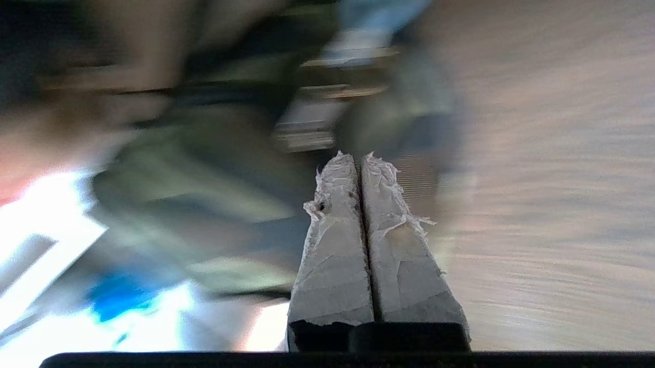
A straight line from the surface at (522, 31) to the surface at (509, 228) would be 22 centimeters long.
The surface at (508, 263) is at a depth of 40 centimeters.
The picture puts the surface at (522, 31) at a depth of 23 centimeters.
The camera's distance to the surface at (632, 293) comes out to 36 centimeters.
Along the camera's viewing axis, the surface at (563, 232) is 34 centimeters out.
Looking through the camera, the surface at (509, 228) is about 36 centimeters away.
